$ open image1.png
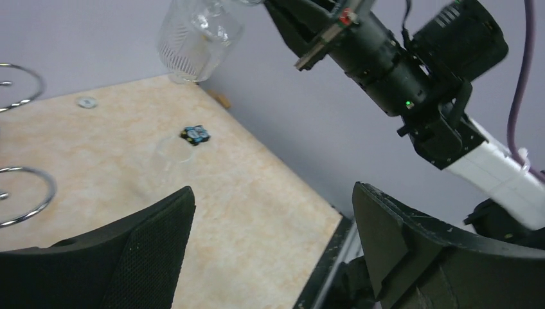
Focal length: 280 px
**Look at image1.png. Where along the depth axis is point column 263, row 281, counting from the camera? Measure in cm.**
Close to 58.3 cm.

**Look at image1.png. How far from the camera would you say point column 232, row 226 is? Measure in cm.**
63.4 cm.

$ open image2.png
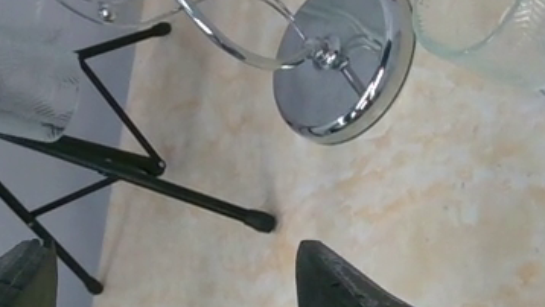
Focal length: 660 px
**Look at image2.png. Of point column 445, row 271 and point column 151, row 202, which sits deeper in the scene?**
Point column 151, row 202, it's more distant.

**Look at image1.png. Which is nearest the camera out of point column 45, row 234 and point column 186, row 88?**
Point column 45, row 234 is in front.

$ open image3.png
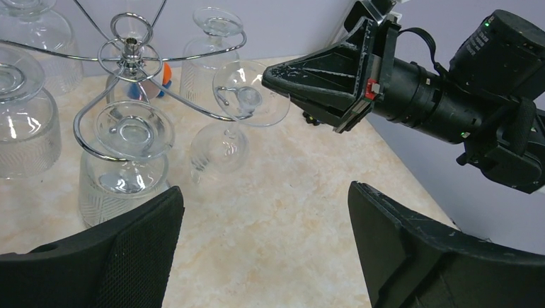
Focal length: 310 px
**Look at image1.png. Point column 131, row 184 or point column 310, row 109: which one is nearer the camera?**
Point column 131, row 184, I think.

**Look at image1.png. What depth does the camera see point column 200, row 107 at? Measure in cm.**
Depth: 85.2 cm.

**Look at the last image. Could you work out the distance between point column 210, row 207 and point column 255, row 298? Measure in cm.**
Estimated: 18.1 cm.

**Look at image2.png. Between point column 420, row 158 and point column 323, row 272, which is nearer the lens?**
Closer: point column 323, row 272

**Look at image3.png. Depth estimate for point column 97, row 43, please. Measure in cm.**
The depth is 60.5 cm.

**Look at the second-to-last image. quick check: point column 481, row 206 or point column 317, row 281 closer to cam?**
Looks like point column 317, row 281.

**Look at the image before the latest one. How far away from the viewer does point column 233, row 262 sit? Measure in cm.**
Around 63.6 cm.

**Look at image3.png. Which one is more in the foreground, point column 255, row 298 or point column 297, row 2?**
Point column 255, row 298 is in front.

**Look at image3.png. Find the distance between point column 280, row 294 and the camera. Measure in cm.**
The camera is 53.4 cm from point column 280, row 294.

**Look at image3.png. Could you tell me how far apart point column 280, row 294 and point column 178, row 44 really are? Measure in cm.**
Approximately 58.5 cm.

